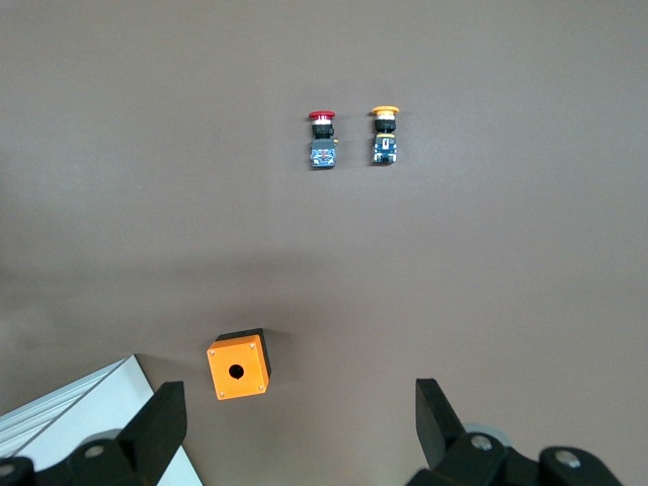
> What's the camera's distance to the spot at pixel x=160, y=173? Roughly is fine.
about 587 millimeters
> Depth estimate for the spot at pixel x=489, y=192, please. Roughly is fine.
about 586 millimeters
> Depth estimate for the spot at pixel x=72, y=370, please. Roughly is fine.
about 627 millimeters
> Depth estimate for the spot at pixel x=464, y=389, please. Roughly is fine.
about 628 millimeters
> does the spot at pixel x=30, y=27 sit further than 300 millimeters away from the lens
yes
